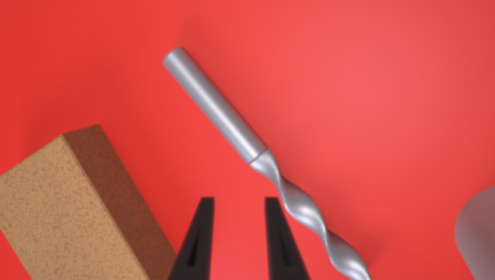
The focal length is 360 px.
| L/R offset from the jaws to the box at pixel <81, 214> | Left by 7 cm. |
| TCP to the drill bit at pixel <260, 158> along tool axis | 5 cm. |
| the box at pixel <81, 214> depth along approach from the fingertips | 4 cm. |
